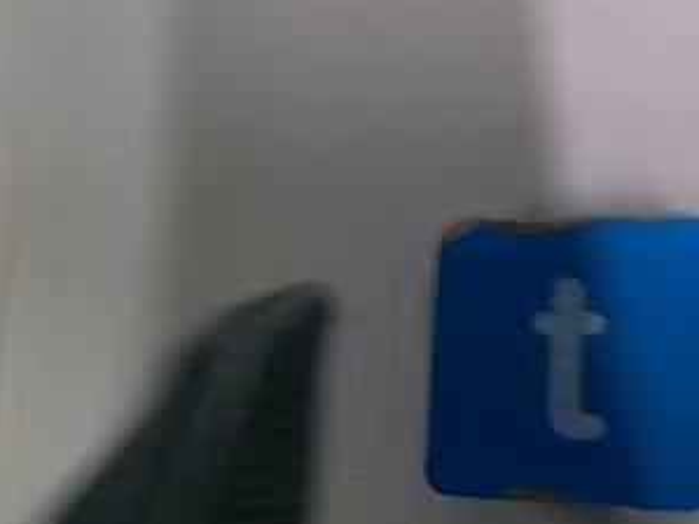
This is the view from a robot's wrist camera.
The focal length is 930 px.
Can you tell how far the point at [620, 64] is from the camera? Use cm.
11.5 centimetres
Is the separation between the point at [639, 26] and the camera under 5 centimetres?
no
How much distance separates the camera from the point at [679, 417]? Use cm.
9.4 centimetres
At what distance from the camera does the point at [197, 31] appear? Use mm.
135 millimetres
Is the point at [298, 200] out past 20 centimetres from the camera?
no
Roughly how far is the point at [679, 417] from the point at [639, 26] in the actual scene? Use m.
0.052 metres
